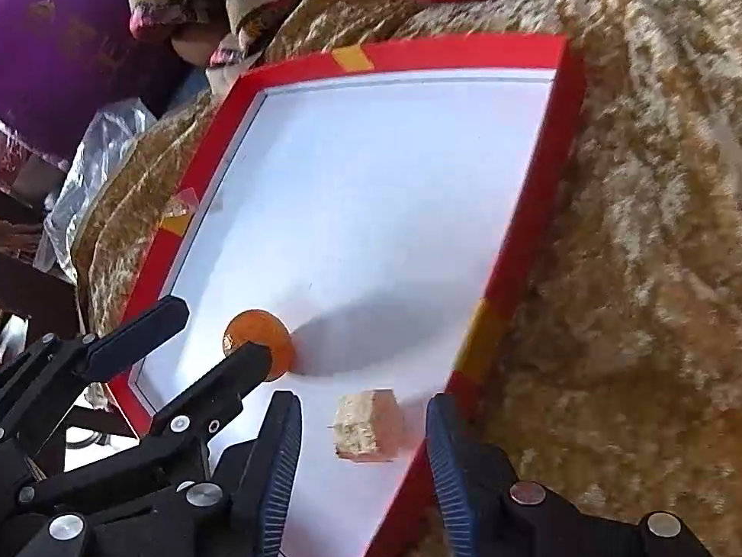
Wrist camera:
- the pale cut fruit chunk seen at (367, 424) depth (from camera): 16.4 centimetres
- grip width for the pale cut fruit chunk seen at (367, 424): 2.8 centimetres
